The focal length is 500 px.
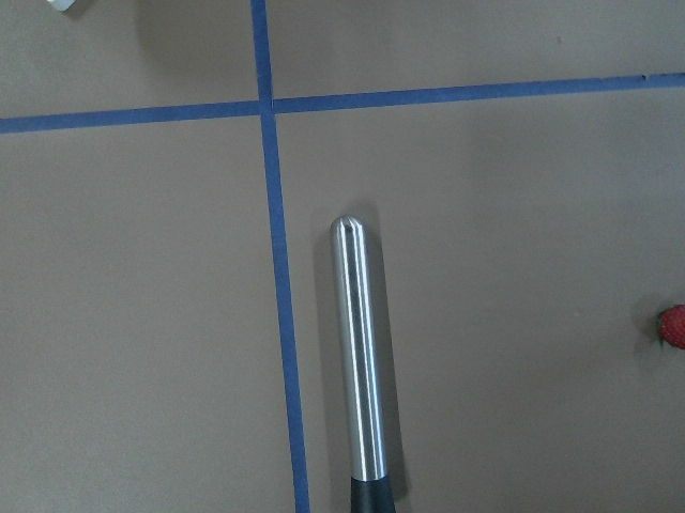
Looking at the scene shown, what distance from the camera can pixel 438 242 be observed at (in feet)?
1.13

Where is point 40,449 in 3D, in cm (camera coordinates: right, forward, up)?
(-20.3, 33.2, -12.8)

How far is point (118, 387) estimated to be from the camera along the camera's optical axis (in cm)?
33.4

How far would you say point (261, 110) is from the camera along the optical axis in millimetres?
334

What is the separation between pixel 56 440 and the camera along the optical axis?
33.3 cm

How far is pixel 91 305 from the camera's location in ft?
1.09

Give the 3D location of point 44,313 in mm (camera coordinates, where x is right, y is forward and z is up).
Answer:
(-198, 330, -36)

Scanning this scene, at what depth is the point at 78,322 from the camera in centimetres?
33.1

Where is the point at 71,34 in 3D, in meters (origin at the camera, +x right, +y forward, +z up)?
(-0.178, 0.325, 0.148)

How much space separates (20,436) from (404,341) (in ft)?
0.87

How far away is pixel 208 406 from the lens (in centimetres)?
33.8

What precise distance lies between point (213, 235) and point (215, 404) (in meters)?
0.12

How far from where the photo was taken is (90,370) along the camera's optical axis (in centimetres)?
33.3

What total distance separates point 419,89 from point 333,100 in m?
0.06

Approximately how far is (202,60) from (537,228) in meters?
0.25

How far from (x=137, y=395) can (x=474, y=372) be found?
0.23 metres

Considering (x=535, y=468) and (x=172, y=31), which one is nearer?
(x=172, y=31)

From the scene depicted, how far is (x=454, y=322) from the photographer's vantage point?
0.35 m

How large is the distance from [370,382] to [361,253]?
8.6 centimetres
